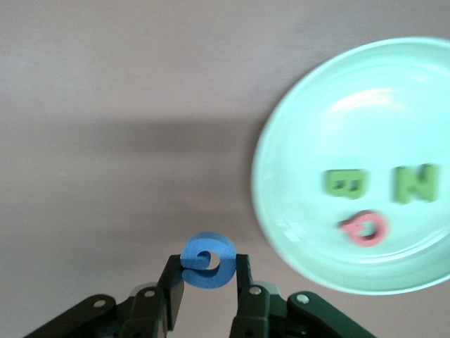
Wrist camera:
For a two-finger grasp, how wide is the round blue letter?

1.2 inches.

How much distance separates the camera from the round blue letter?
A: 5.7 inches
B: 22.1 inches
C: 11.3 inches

A

